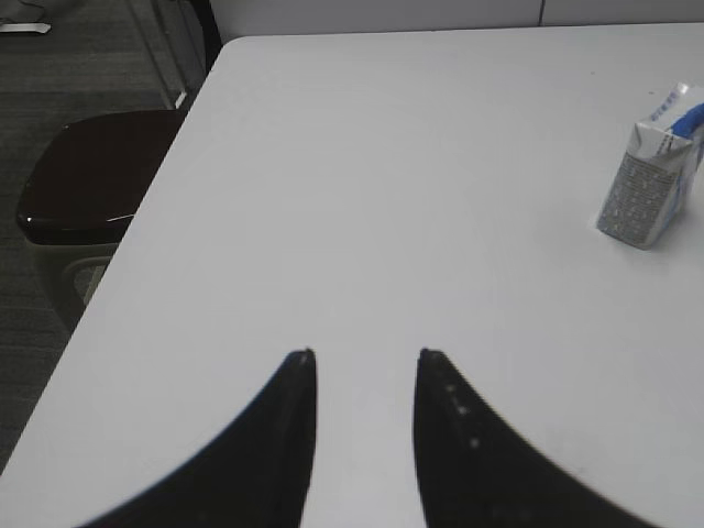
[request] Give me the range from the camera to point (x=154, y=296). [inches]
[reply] 16.4 inches
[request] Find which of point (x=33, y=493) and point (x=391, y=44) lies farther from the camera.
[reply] point (x=391, y=44)
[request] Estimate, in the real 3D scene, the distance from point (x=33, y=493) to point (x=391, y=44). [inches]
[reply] 21.5 inches
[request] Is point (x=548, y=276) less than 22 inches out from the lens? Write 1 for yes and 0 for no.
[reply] 1
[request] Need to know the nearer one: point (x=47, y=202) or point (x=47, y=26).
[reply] point (x=47, y=202)
